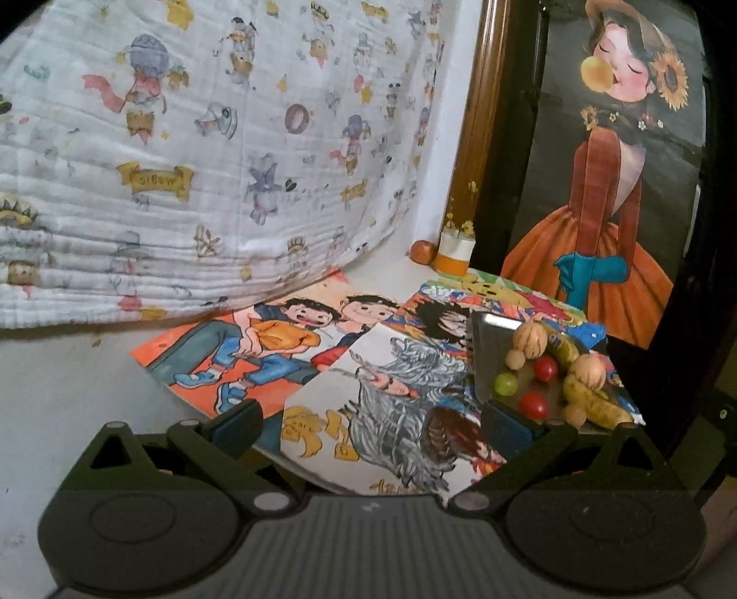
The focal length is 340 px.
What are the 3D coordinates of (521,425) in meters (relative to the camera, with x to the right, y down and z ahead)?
(0.050, 0.035, 0.102)

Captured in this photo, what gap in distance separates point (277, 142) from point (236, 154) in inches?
2.18

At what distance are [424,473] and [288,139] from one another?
0.344 m

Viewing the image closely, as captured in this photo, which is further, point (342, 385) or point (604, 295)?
point (604, 295)

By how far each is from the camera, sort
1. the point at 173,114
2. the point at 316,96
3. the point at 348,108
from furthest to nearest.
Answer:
the point at 348,108 > the point at 316,96 > the point at 173,114

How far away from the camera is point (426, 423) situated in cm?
27.5

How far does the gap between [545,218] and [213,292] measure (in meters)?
0.983

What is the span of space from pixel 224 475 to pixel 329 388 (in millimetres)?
235

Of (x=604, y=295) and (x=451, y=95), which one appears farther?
(x=604, y=295)

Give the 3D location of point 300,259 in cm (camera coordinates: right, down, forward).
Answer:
(-9.1, -7.7, 42.7)

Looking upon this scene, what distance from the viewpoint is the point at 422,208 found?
883 mm

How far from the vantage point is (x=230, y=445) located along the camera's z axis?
0.340ft

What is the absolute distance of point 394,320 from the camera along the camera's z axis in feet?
1.580

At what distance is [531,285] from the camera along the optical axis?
3.358 feet

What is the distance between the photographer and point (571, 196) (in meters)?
0.884

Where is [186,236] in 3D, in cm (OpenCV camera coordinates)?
(-16.7, -7.5, 27.0)

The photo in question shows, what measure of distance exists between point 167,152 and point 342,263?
36.3 cm

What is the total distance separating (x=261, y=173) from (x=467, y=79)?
730 mm

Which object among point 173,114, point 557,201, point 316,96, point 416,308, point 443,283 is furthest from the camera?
point 557,201

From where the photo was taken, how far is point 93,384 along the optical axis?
0.687 ft

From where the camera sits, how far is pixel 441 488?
0.203 m

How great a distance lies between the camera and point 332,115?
37.1 centimetres

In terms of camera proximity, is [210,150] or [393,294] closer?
[210,150]
